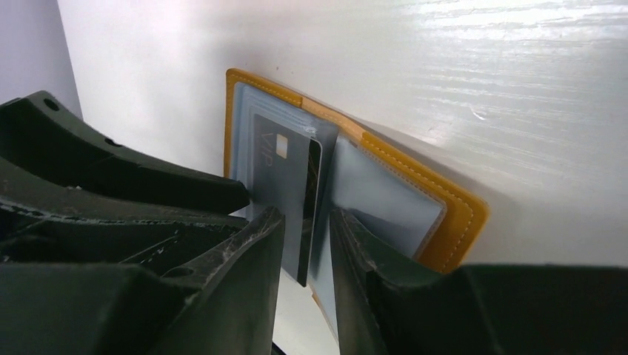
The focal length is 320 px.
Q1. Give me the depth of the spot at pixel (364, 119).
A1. 14.4 centimeters

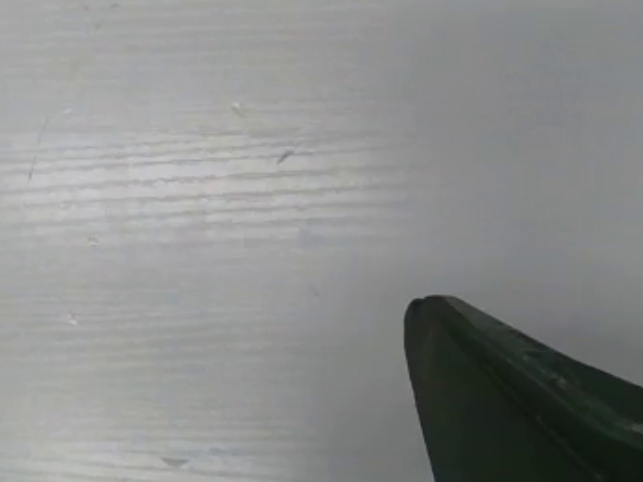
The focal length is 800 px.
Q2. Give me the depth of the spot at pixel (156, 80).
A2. 26.8 centimeters

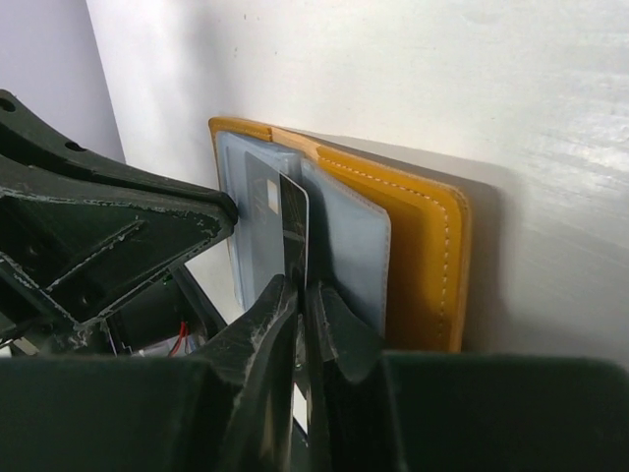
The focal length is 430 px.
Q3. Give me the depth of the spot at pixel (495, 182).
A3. 8.7 centimeters

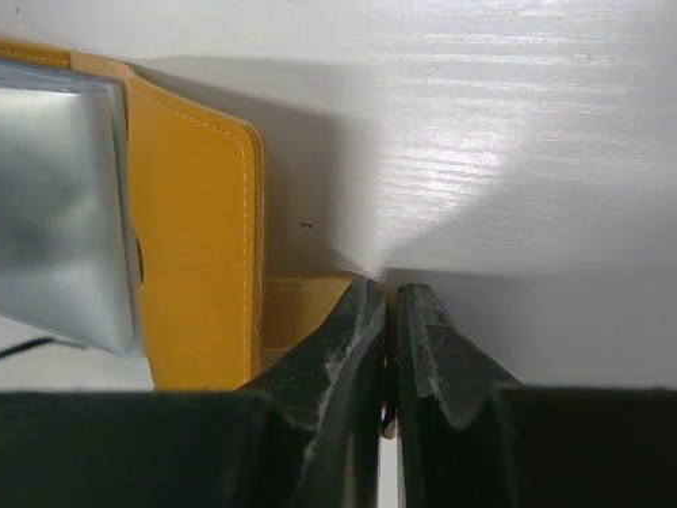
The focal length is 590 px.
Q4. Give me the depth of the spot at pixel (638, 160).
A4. 11.0 centimeters

